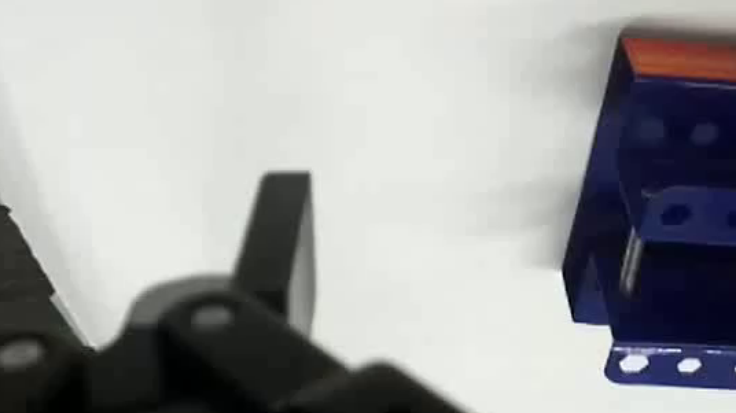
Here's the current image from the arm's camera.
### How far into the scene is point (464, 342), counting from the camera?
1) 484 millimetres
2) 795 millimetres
1

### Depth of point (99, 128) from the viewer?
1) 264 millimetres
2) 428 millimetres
2

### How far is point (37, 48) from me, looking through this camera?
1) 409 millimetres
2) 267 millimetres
1

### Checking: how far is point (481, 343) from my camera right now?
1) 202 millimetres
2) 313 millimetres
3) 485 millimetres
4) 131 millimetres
3

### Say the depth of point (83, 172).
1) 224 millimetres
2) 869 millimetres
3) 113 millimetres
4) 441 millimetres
4

